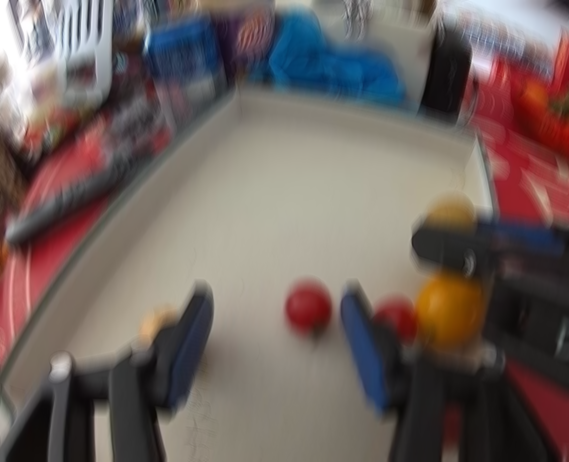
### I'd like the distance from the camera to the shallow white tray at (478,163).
6.6 inches

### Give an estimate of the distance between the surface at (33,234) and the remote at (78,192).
2.2 inches

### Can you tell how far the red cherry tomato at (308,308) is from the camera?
4.7 inches

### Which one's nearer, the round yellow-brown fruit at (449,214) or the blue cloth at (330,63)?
the round yellow-brown fruit

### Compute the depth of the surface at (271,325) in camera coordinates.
5.3 inches

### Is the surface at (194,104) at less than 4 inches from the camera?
no

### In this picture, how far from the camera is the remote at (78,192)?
7.4 inches

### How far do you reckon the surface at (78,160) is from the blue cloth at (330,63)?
10.9 inches

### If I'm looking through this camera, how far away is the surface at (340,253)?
6.2 inches

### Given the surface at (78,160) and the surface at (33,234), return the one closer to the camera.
the surface at (33,234)

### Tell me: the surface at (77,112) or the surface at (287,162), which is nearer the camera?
the surface at (287,162)

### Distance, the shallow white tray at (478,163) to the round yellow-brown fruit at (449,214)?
3.7 inches

